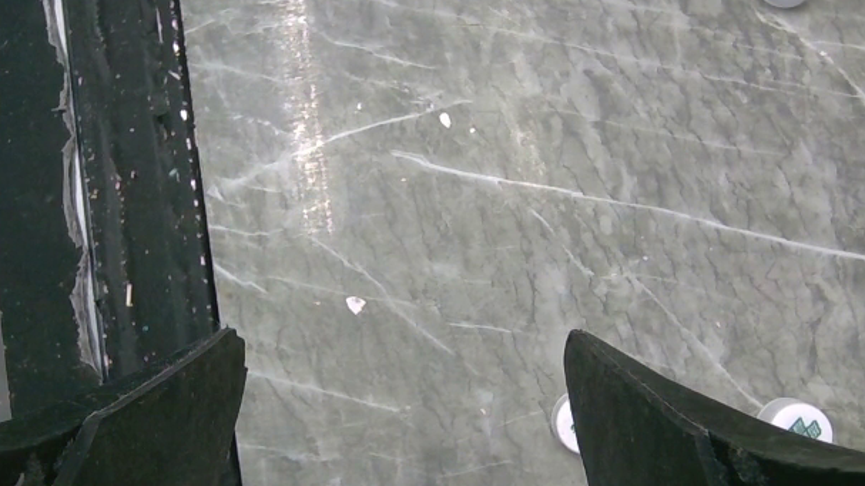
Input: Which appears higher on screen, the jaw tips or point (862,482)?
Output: In the frame, the jaw tips appear higher than point (862,482).
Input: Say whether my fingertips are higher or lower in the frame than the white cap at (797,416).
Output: The fingertips are higher in the frame.
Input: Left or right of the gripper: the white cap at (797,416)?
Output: I'm going with right.
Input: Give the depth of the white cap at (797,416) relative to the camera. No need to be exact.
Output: Looks like 26 cm.
